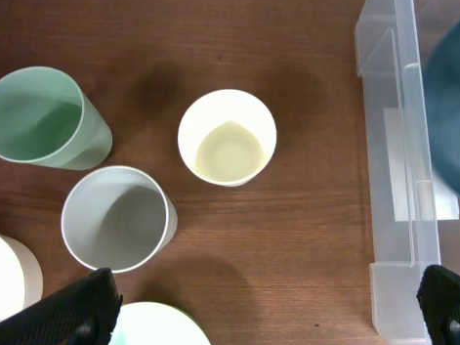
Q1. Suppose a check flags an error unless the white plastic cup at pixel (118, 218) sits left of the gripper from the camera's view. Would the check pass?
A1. yes

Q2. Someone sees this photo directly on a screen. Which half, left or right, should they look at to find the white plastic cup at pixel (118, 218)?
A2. left

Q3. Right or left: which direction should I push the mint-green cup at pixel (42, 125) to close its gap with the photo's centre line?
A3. right

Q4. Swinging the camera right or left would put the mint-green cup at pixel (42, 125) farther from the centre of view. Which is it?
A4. right

